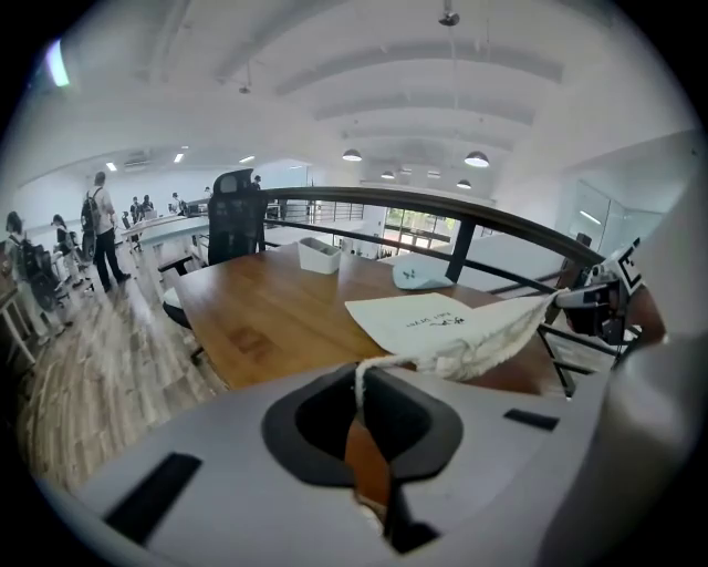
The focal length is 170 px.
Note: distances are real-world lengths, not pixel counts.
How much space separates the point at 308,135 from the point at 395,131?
241.6cm

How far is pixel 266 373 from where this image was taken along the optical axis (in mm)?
195

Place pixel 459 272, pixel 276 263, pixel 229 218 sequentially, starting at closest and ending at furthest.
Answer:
pixel 276 263 → pixel 459 272 → pixel 229 218

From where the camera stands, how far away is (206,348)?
0.207 meters

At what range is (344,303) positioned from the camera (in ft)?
1.213

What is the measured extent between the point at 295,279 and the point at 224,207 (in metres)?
0.929

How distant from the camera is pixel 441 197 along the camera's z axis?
563mm

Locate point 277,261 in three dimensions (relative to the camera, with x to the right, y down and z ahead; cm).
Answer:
(-27.5, -7.2, 56.2)

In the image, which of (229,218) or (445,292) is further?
(229,218)

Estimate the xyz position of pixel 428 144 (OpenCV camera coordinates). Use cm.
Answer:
(213.1, -395.7, 375.9)

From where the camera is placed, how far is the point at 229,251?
94.0 cm

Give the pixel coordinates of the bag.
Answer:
(444,326)

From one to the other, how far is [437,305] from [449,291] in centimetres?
12.9

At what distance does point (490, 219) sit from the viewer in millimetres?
494

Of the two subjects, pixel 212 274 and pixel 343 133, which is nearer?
pixel 212 274

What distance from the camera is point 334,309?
0.347m

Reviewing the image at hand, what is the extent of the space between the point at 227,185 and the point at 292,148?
425.0 cm

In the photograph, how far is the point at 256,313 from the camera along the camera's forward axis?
0.993ft
